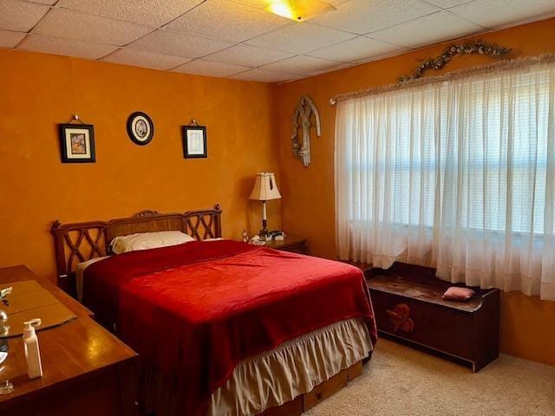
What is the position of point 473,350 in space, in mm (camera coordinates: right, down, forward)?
(1348, 983, 2877)

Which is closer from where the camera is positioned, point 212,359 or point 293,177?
point 212,359

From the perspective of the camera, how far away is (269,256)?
3334 mm

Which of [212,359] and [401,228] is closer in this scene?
[212,359]

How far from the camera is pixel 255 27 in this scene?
108 inches

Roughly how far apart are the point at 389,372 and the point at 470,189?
1.47m

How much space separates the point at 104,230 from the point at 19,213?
0.64m

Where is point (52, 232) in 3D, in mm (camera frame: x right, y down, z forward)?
(-1778, 195, 3299)

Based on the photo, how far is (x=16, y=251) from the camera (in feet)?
10.4

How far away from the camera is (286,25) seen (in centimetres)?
273

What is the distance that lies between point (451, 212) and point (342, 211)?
1.11 metres

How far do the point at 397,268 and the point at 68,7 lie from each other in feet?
10.4

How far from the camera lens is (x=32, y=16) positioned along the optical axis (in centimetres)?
244

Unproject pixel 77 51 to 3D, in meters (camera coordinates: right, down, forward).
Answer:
(-1.53, -1.20, 3.19)

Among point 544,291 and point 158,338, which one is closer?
point 158,338

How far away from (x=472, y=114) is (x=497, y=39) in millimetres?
535

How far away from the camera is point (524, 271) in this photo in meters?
2.90

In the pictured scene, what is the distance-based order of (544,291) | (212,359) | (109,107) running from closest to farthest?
(212,359)
(544,291)
(109,107)

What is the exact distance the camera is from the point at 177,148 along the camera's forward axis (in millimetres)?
4020

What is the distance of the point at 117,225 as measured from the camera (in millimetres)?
3609

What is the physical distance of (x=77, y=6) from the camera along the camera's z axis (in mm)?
2303

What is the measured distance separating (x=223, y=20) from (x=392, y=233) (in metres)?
2.23

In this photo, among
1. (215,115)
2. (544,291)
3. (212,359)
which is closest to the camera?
(212,359)
